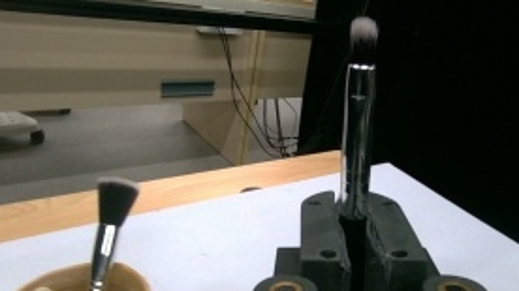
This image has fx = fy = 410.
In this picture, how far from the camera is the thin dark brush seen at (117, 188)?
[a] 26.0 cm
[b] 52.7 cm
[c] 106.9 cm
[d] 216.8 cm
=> a
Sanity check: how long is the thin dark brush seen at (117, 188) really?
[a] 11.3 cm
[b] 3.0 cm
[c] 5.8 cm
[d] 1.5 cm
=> b
